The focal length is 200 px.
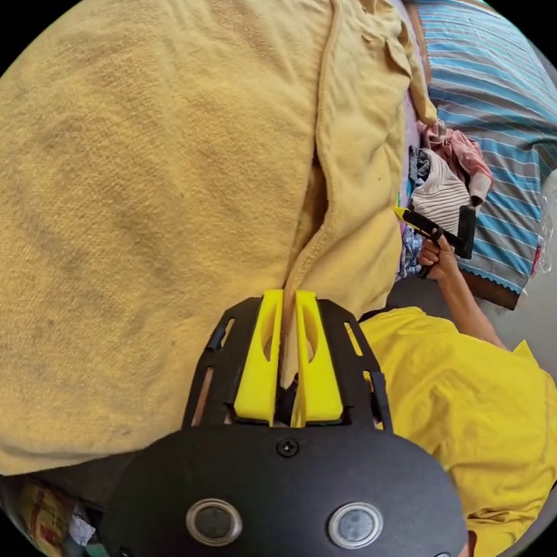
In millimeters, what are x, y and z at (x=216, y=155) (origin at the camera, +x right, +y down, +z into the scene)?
(-32, -63, 89)

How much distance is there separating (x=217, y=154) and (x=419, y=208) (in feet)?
1.920

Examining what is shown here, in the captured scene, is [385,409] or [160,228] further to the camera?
[160,228]

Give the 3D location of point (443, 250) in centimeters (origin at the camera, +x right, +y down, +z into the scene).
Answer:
(32.1, -6.1, 30.9)

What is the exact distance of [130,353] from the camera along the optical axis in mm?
79

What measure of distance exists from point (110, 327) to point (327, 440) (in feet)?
0.323

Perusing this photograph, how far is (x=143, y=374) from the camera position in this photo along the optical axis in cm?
8.5

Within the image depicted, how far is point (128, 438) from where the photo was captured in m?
0.077

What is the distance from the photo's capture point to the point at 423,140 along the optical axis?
492 millimetres

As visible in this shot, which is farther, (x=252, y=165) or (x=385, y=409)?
(x=252, y=165)

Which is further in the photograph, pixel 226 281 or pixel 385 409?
pixel 226 281

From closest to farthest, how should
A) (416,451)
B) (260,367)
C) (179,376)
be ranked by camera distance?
(416,451) → (260,367) → (179,376)

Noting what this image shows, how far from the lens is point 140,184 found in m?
0.065

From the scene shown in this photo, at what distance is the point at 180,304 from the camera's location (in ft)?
0.330

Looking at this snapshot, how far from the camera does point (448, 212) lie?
0.458m

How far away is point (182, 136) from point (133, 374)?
11.9cm

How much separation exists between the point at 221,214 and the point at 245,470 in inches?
4.39

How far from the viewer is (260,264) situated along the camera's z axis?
0.440 feet

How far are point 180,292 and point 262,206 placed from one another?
7.0 cm

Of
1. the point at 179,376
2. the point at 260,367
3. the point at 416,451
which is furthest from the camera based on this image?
the point at 179,376

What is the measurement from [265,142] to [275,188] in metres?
0.029

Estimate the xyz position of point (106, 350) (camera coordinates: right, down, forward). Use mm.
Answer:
(-82, 32, 70)

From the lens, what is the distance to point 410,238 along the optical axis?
49.4 cm
